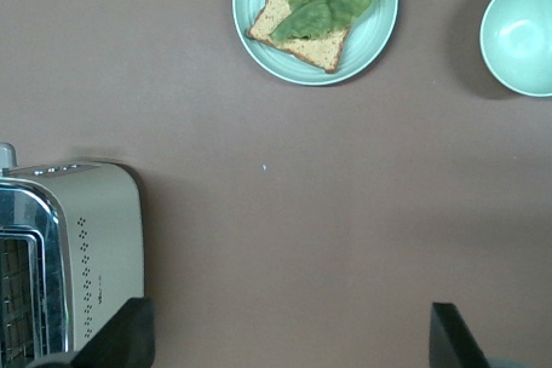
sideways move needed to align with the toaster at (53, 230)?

Just about 247 mm to the left.

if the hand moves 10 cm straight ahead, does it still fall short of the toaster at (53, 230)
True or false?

true

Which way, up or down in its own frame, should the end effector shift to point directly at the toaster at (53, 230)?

Shift down.

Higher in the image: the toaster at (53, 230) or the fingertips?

The toaster at (53, 230) is higher in the image.

